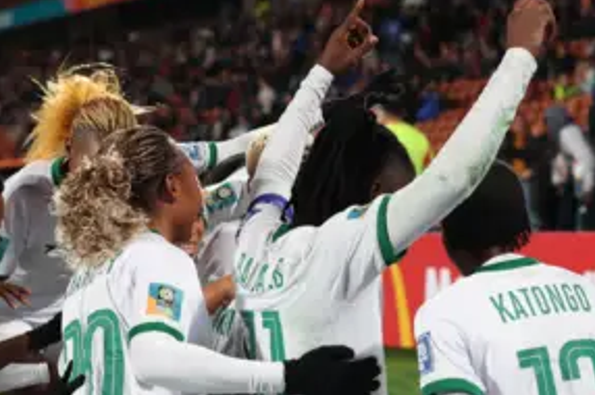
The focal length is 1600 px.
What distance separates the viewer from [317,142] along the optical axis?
3.49 meters

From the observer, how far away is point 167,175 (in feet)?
11.5

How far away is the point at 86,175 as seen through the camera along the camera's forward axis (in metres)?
3.51

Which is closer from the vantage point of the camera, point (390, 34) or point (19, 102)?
point (390, 34)

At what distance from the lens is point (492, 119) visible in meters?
3.20

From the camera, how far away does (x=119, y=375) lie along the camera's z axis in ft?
11.3

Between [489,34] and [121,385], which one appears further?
[489,34]

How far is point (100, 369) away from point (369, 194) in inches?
27.1

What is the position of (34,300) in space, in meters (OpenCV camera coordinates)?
(-0.87, 0.34, 5.30)

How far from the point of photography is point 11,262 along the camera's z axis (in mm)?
5223

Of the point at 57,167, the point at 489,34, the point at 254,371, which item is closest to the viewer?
the point at 254,371

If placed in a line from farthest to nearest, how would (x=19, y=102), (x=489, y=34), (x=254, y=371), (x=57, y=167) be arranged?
(x=19, y=102) → (x=489, y=34) → (x=57, y=167) → (x=254, y=371)

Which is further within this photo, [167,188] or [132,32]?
[132,32]

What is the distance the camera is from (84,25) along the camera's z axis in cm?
4061

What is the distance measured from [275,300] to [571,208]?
12424mm

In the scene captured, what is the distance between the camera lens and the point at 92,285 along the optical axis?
347cm

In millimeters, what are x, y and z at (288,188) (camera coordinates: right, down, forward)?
(-21, -21, 3615)

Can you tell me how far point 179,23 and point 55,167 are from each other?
1253 inches

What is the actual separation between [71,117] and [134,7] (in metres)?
34.5

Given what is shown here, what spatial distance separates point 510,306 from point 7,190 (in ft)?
8.04

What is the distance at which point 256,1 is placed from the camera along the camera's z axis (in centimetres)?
3271

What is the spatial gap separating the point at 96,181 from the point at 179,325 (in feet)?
1.32

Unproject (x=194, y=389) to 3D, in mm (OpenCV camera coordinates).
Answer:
(-209, 390, 3248)
